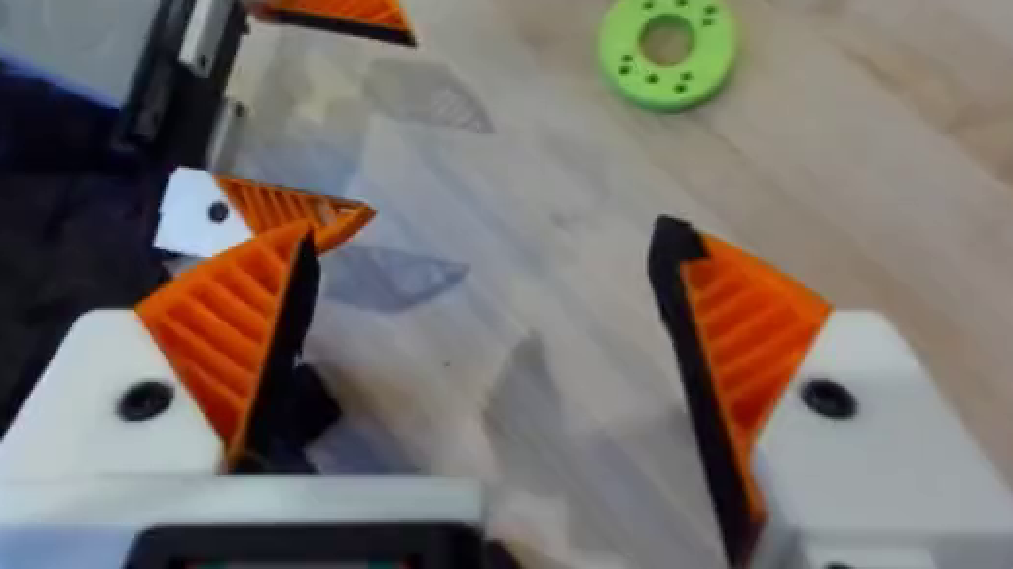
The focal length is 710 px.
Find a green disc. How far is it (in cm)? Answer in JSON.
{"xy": [663, 88], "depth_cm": 46.5}
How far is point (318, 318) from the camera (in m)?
0.507
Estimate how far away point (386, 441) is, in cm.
48.1
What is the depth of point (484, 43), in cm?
51.9
